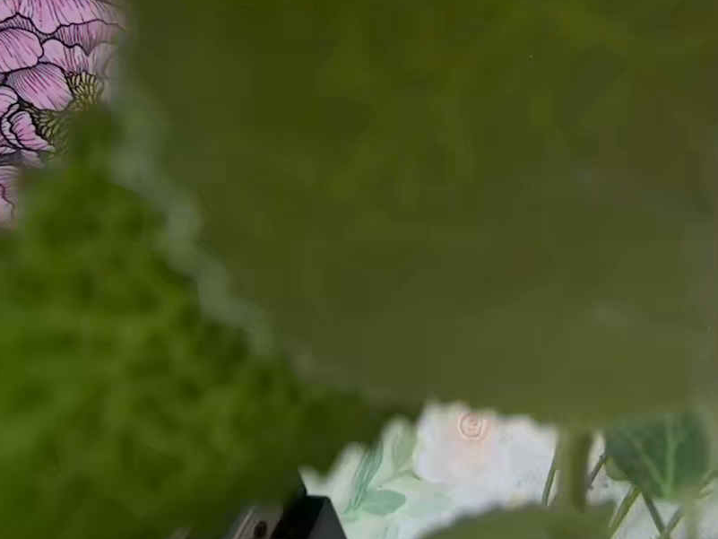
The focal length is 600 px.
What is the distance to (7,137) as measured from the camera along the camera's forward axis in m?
0.615

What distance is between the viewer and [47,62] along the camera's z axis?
22.57 inches

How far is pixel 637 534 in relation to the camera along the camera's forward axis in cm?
40.5

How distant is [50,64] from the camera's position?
57.3 cm
